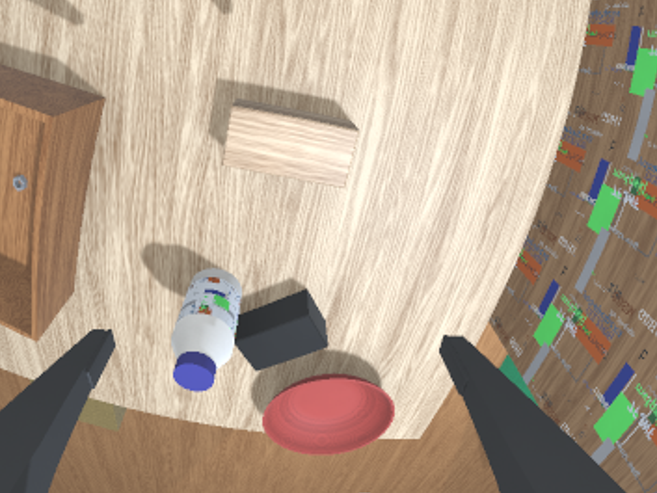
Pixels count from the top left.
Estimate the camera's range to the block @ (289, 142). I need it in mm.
267 mm
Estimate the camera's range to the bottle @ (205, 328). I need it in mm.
284 mm
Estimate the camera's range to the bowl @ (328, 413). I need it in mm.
461 mm
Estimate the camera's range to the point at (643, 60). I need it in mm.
438 mm
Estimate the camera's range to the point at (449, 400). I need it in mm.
1829 mm
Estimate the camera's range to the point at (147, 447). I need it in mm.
1870 mm
